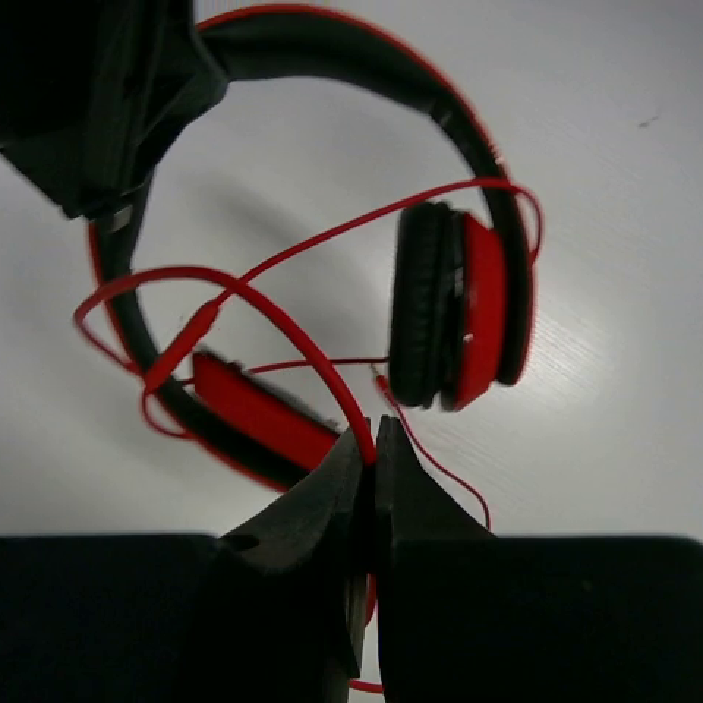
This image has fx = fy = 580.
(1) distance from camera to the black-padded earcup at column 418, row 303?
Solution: Somewhere near 21.9 cm.
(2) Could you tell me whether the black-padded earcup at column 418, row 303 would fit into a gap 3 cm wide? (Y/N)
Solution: Y.
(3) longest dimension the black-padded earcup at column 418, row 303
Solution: Around 8.2 cm long.
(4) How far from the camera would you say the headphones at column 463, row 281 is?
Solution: The camera is 22.0 cm from the headphones at column 463, row 281.
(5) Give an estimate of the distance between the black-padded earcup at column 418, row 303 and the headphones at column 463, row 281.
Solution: Roughly 1.9 cm in a straight line.
